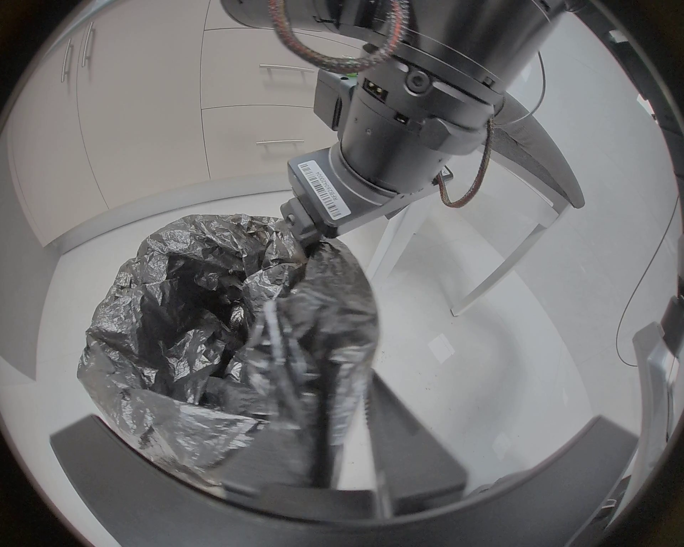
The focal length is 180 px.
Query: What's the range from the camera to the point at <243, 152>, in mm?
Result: 466 millimeters
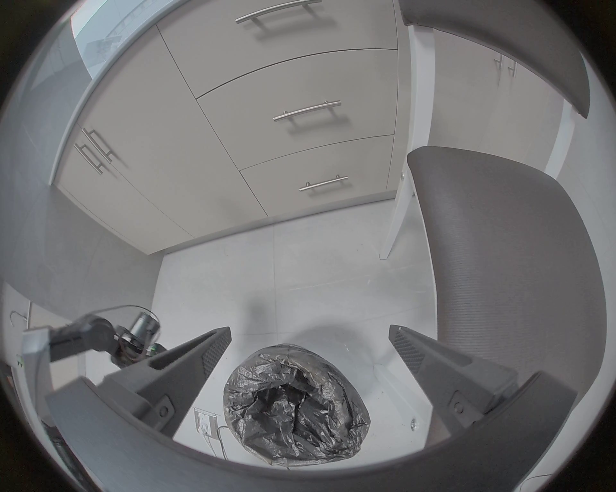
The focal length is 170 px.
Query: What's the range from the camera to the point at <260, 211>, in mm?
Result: 593 millimeters
